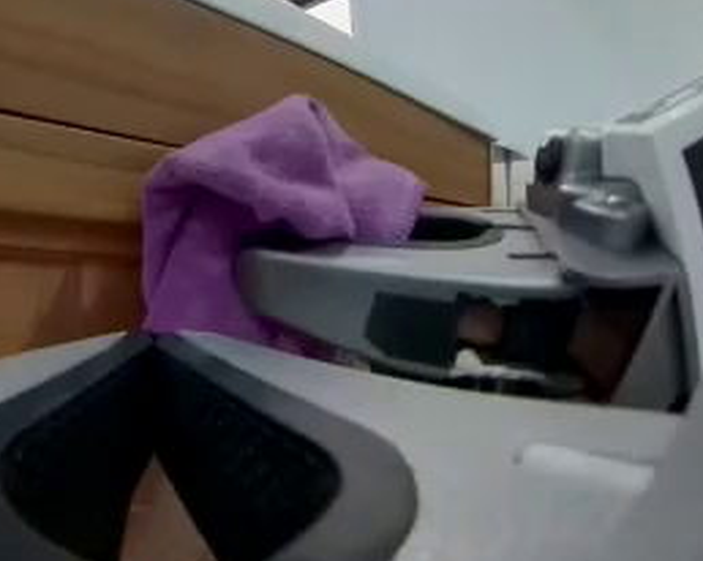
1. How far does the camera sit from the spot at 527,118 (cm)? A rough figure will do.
Approx. 244 centimeters.
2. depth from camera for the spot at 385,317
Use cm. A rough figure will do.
Approx. 13 centimeters.
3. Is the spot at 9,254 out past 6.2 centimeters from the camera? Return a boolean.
True
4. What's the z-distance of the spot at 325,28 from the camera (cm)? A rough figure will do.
Approx. 23 centimeters.
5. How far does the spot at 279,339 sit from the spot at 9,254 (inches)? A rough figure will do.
Approx. 4 inches.
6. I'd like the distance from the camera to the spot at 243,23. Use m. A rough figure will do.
Approx. 0.18 meters.
